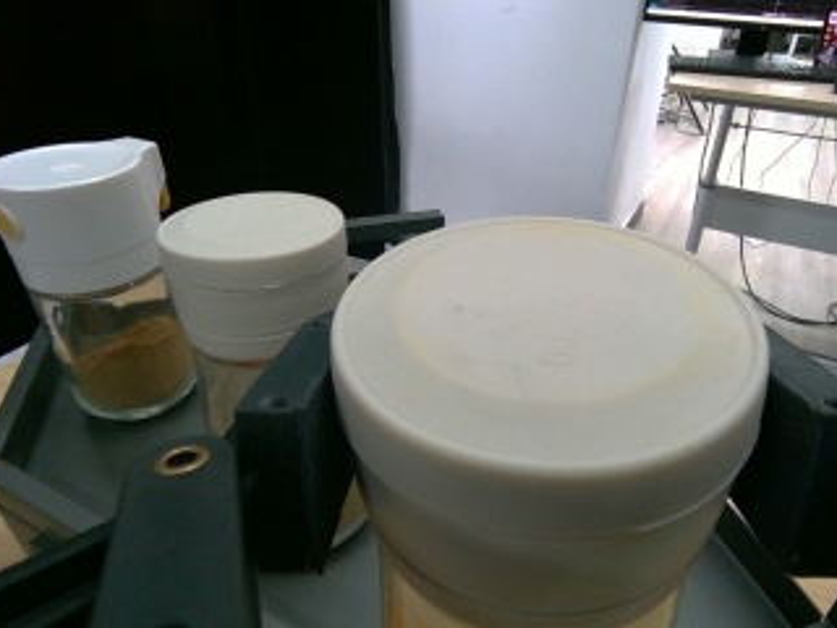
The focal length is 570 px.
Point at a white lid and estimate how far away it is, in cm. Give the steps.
Location: (71, 194)
Opposite edges: (67, 144), (80, 292)
Size in pixels = sqrt((80 - 67)**2 + (292 - 144)**2) = 149 px
Real size ~ 5.9 cm
Distance from the camera = focal length * real size / size in pixels = 570 * 5.9 / 149 = 22.6 cm
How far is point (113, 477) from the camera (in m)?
0.232
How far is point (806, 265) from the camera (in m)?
2.223
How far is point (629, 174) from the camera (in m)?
2.132
